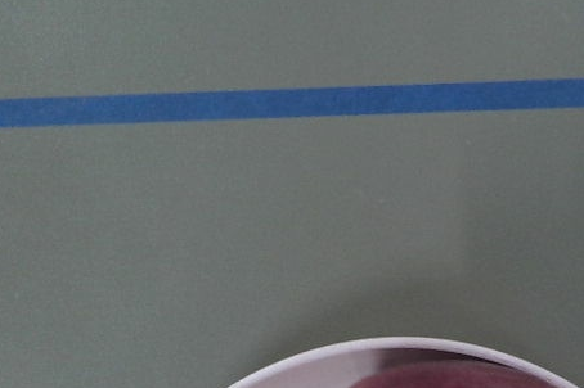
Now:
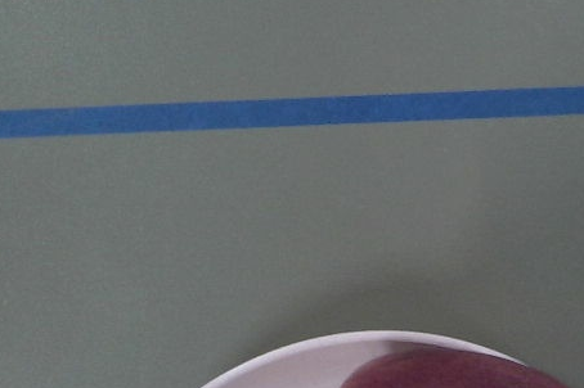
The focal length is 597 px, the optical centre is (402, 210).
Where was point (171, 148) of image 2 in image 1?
[187, 139]
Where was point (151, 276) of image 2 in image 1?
[165, 270]
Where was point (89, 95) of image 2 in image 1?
[102, 84]
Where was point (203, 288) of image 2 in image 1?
[219, 283]
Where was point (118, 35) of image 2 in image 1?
[133, 22]
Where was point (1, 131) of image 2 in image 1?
[13, 121]
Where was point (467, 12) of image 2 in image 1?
[492, 0]
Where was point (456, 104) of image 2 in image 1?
[479, 95]
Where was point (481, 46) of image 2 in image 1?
[506, 36]
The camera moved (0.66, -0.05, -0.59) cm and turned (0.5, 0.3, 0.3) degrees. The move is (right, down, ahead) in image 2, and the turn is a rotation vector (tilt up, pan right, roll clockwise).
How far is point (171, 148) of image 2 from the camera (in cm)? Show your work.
Same point in image 1: (187, 139)
Lens distortion: small
Without the rotation = (187, 139) rotated by (-0.5, -0.3, -0.3) degrees = (183, 145)
Disparity in x = 183 - 171 = 12 px
Pixels from centre = 183 - 402 = -219 px
Depth = (focal length × move right - pixels from centre × move ahead) / disparity = (597 × 0.66 - (-219) × (-0.59)) / 12 = (394.02 - 129.21) / 12 = 264.81 / 12 = 22.1 cm
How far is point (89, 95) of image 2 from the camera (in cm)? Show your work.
Same point in image 1: (102, 84)
Lens distortion: small
Without the rotation = (102, 84) rotated by (-0.5, -0.3, -0.3) degrees = (98, 91)
Disparity in x = 98 - 89 = 9 px, too small to triangulate
Estimated depth ≈ 22.0 cm
